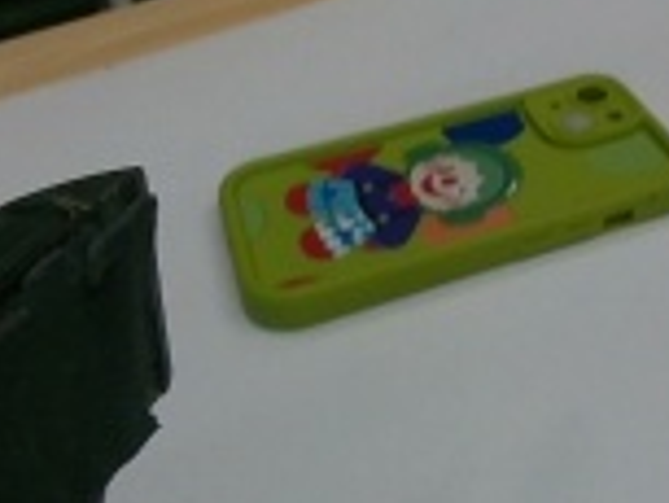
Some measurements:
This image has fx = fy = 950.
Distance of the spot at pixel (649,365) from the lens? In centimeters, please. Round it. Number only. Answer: 26
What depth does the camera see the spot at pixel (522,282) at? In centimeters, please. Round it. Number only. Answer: 29
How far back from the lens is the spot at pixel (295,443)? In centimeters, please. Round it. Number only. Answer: 26
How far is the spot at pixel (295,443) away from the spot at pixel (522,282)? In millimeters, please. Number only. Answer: 83
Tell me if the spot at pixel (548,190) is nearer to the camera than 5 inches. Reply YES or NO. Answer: NO.
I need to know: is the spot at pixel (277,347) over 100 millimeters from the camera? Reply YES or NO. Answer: YES.
